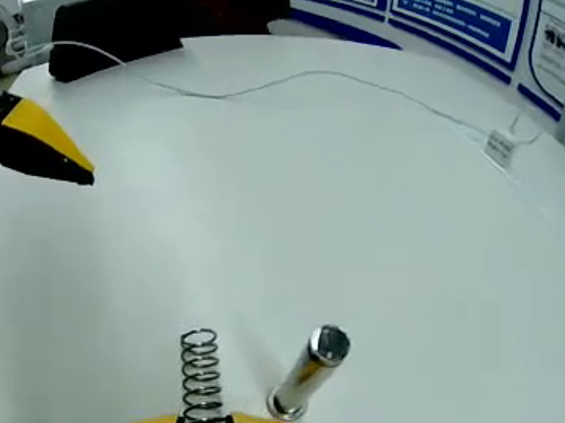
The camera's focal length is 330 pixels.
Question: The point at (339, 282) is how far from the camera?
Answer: 0.174 metres.

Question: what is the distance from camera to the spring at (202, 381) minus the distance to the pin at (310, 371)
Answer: 0.034 metres.

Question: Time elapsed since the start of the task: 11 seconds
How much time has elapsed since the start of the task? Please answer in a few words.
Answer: 11 seconds

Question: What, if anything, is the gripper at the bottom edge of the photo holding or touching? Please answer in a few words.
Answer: A metal coil spring

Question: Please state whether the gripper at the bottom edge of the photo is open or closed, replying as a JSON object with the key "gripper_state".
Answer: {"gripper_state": "closed"}

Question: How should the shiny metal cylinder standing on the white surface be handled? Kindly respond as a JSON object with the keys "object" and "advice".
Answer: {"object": "shiny metal cylinder", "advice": "Approach slowly to avoid knocking it over, grasp it firmly by the sides of its shaft, and lift it straight up."}

